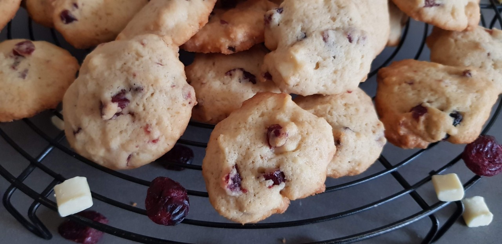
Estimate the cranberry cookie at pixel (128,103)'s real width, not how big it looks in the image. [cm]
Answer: Approximately 6.2 cm.
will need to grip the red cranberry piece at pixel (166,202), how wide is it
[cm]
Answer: Approximately 1.9 cm.
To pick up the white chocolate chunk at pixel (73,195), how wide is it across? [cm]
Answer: Approximately 1.6 cm.
